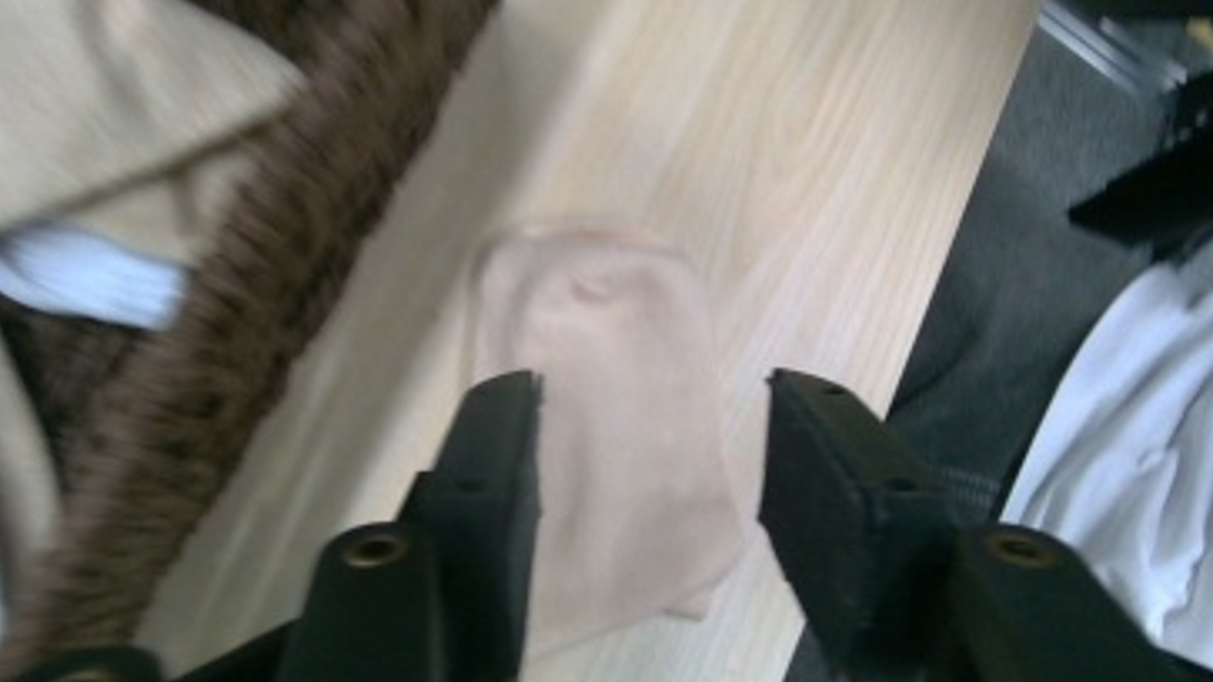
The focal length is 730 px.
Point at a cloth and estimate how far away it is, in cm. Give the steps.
Location: (593, 309)
Opposite edges: (568, 230), (645, 616)
Span in pixels = √((645 − 568)² + (616 − 230)²) = 394 px
True span ≈ 11.8 cm
Depth = focal length × true span ÷ span in pixels = 730 × 11.8 ÷ 394 = 21.9 cm
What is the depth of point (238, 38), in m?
0.167
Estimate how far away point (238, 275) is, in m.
0.086
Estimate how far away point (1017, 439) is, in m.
0.331
